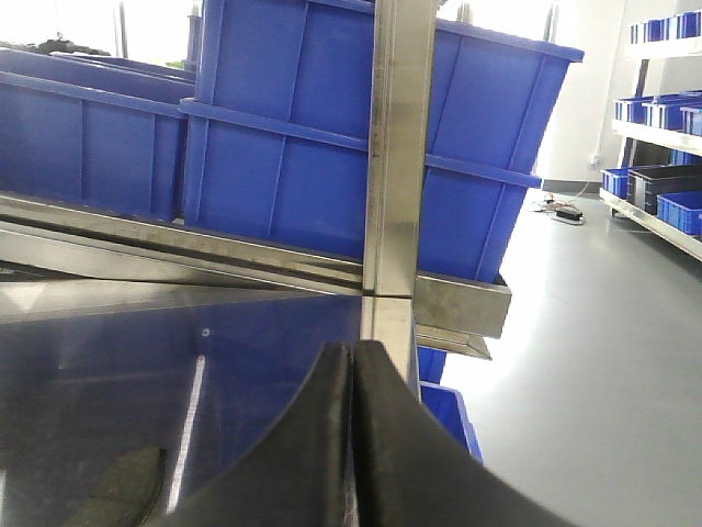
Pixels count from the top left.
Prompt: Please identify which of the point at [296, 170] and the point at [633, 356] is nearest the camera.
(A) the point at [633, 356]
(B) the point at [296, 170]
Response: (B)

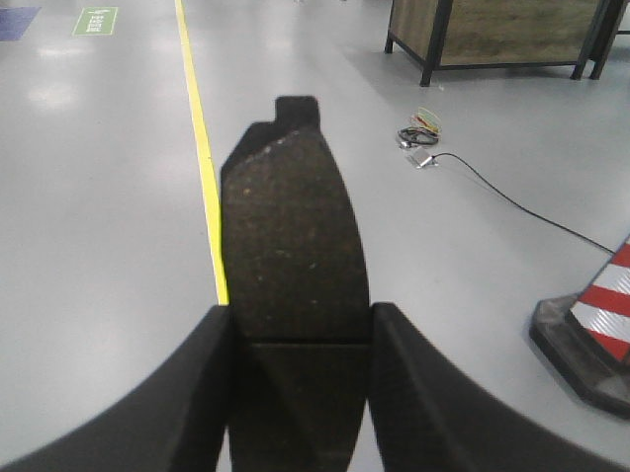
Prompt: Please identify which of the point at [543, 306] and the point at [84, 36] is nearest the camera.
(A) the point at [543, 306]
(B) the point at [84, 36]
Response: (A)

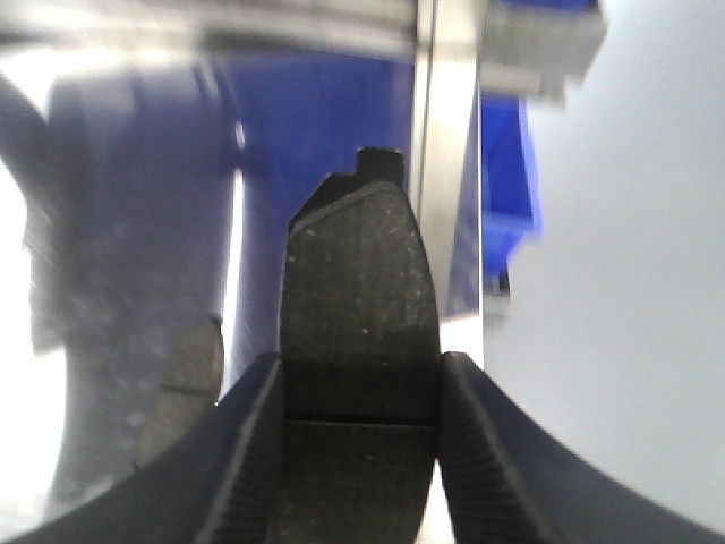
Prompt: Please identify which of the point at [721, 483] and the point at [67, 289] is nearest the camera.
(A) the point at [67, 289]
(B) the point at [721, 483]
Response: (A)

